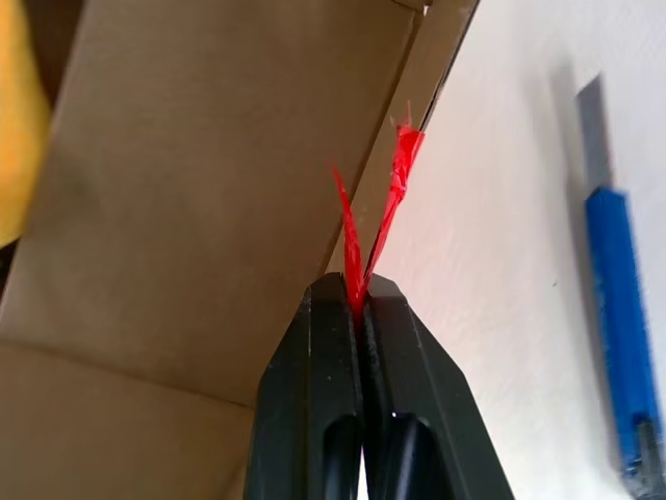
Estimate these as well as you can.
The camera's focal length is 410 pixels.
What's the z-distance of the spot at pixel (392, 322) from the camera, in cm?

7.1 centimetres.

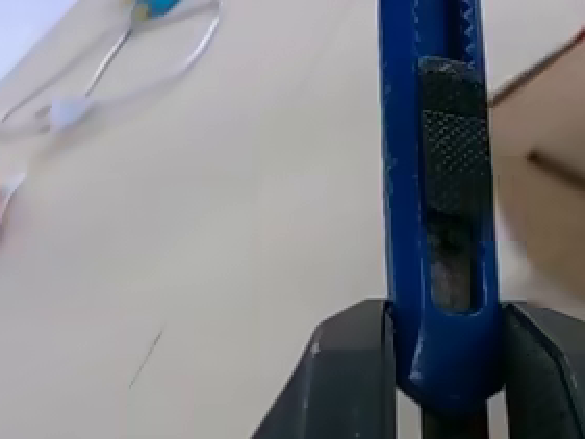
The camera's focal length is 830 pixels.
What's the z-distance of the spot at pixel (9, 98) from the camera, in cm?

76.6 centimetres.

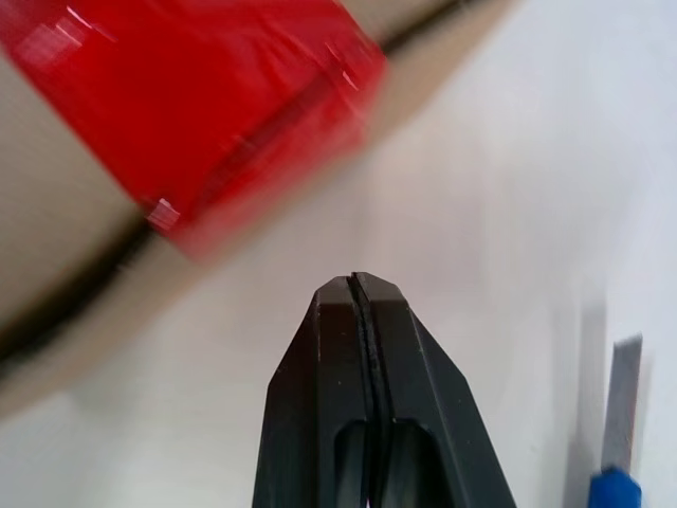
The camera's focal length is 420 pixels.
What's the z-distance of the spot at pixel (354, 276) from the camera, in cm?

8.8 centimetres.

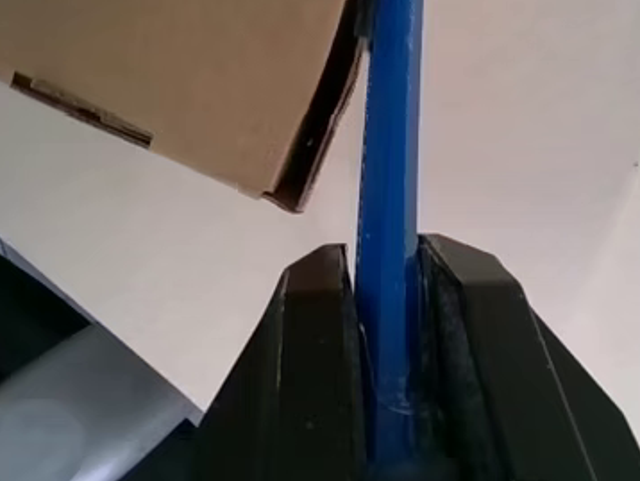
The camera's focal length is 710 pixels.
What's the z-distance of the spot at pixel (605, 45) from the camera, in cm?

18.4 centimetres.

